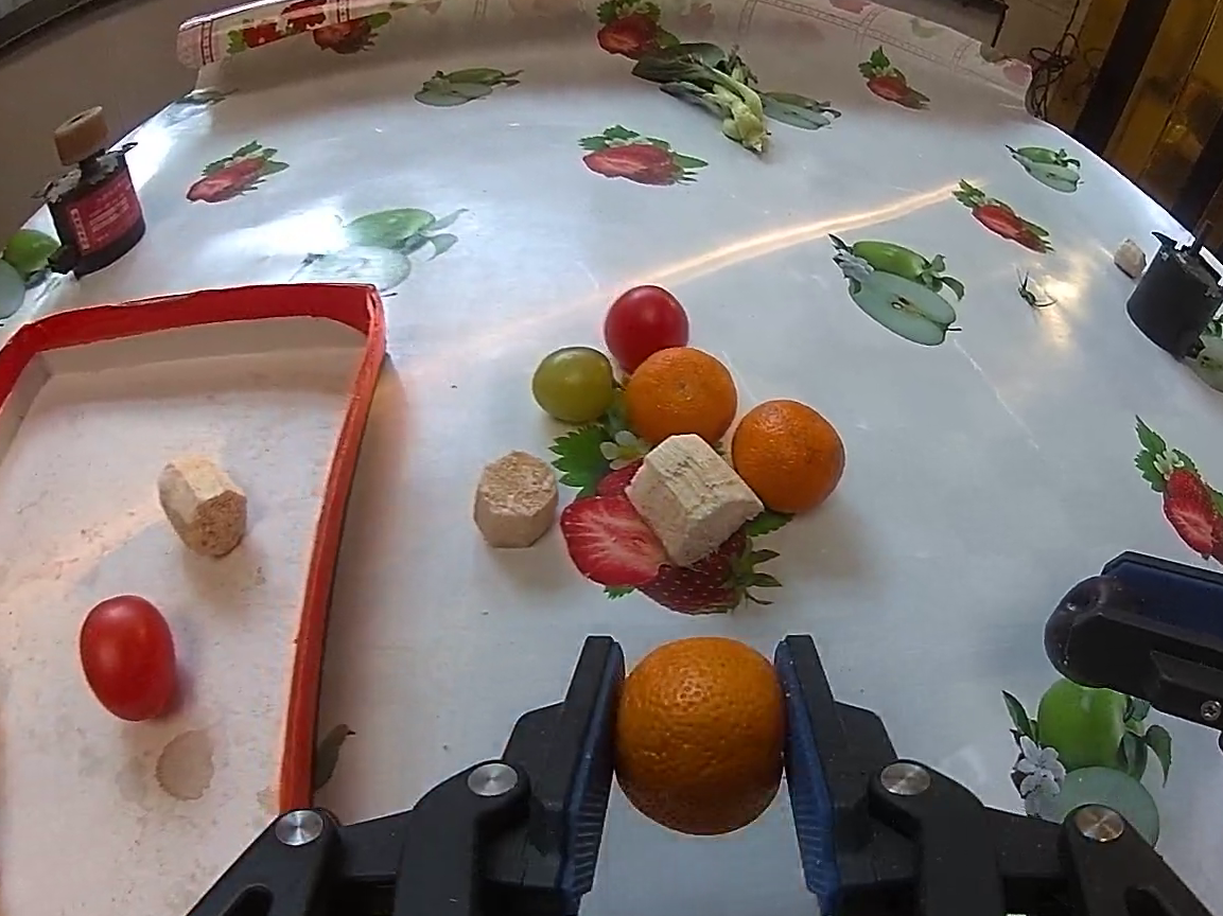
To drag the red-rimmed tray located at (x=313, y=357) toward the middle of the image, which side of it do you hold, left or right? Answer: Right
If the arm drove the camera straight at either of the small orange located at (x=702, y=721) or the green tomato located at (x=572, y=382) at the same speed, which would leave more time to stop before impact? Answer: The green tomato
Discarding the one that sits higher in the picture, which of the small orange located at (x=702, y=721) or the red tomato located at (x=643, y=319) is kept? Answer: The small orange
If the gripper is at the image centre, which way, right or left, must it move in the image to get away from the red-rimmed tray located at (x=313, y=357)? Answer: Right
